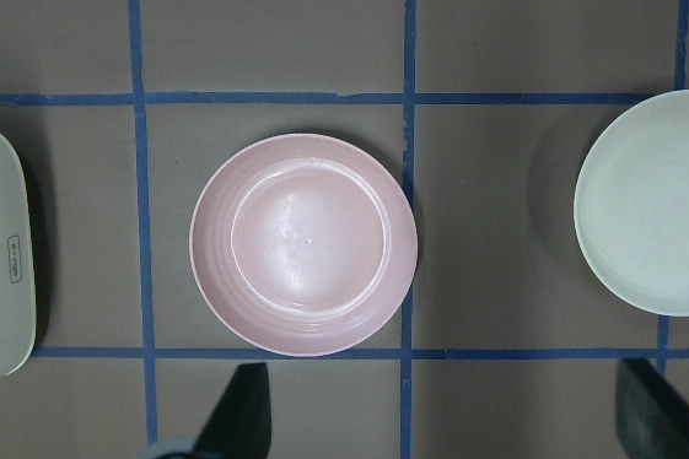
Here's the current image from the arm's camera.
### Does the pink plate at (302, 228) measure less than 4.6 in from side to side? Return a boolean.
False

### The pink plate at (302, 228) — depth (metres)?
The pink plate at (302, 228) sits about 0.529 m away.

